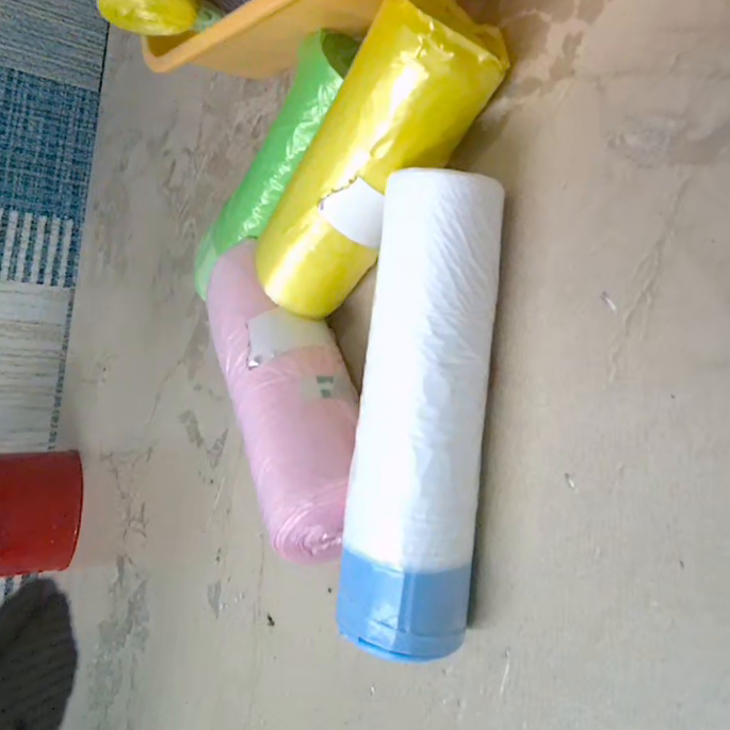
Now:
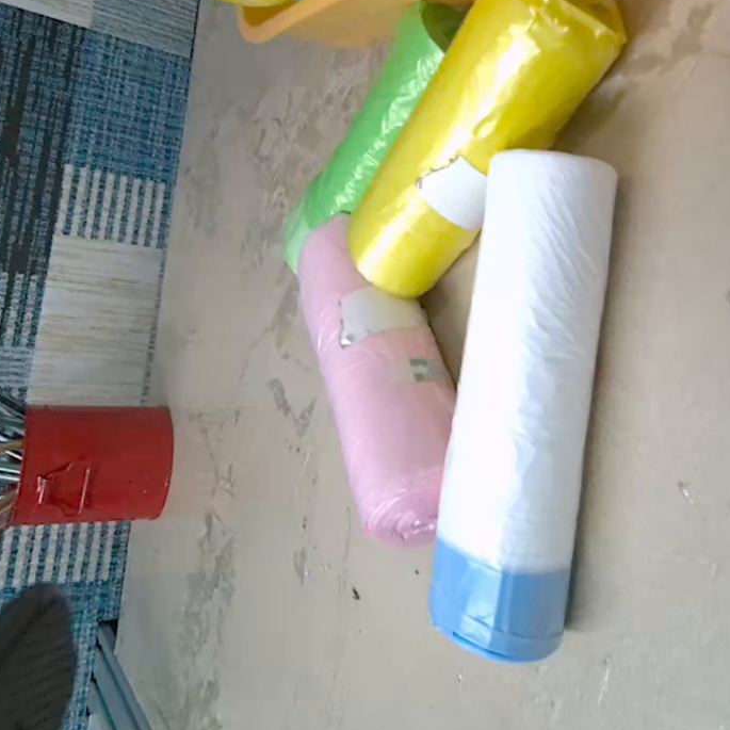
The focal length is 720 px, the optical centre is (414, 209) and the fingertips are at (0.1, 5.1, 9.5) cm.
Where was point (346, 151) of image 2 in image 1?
[253, 178]
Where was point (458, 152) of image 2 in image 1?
[357, 173]
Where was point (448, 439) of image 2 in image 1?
[352, 450]
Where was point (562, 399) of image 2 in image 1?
[456, 401]
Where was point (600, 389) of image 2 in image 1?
[494, 393]
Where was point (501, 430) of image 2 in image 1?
[401, 435]
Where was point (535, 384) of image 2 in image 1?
[431, 389]
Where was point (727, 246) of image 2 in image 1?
[600, 251]
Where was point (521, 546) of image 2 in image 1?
[422, 546]
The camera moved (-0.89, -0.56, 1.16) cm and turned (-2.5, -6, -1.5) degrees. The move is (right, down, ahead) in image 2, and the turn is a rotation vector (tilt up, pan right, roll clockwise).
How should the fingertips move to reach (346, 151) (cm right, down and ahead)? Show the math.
Match in image 1: (253, 178)
Lens distortion: small, but non-square pixels can throw off triangulation
Depth by eye ≈ 34.6 cm
Right of the camera ≈ -3.2 cm
Down from the camera ≈ -2.6 cm
From the fingertips = (right, down, depth) - fingertips = (-3.2, -2.6, 34.6) - (0.1, 5.1, 9.5) = (-3.3, -7.7, 25.1) cm
If I closed now, would that point be between the fingertips? no
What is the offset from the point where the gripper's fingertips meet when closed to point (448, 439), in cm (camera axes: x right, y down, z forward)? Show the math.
Match in image 1: (352, 450)
Lens distortion: small
Corrected for the turn = (352, 450) rotated by (2.5, 6, 1.5) degrees = (422, 414)
Parallax in x = 422 - 448 = -26 px
Pixels from centre = 422 - 414 = 8 px
Depth = (focal length × move right - pixels from centre × move ahead) / parallax = (720 × (-0.89) - 8 × 1.16) / (-26) = (-640.8 - 9.28) / (-26) = -650.08 / (-26) = 25.0 cm
Right of the camera ≈ 1.2 cm
Down from the camera ≈ 7.5 cm
From the fingertips = (right, down, depth) - fingertips = (1.2, 7.5, 25.0) - (0.1, 5.1, 9.5) = (1.1, 2.4, 15.5) cm
If I closed now, would that point be between the fingertips? no
